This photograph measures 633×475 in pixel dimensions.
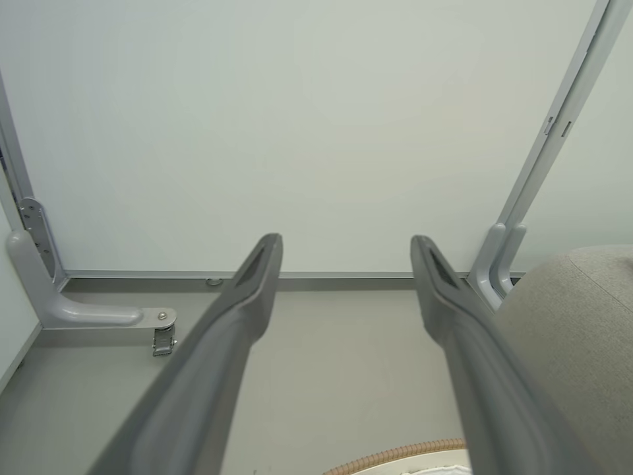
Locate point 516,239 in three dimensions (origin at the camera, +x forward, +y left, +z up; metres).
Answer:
(0.790, -0.510, -0.003)

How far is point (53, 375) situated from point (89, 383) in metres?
0.060

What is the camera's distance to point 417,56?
1.884 feet

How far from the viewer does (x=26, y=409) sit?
0.472m

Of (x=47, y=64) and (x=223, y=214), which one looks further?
(x=223, y=214)

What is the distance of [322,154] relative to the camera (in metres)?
0.650

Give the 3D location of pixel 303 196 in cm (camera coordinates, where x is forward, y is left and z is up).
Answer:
(69.3, 2.6, 8.7)

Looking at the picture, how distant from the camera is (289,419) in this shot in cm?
52.8

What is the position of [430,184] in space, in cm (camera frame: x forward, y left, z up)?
(71.1, -25.5, 11.8)

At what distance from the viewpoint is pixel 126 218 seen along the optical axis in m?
0.675

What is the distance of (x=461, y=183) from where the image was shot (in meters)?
0.717

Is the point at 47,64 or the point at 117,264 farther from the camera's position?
the point at 117,264

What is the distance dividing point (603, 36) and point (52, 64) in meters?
0.989

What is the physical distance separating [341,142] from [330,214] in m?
0.159

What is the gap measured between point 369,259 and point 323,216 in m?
0.173

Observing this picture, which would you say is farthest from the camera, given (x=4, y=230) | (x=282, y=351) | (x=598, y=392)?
(x=282, y=351)

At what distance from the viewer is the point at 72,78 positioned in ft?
1.747

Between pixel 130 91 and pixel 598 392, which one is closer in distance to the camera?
pixel 598 392

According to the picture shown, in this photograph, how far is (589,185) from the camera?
0.760m

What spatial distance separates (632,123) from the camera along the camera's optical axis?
0.683 metres

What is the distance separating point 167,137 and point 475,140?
1.992 feet

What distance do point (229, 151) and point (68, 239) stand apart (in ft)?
1.275

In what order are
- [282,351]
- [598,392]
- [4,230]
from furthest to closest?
[282,351]
[4,230]
[598,392]
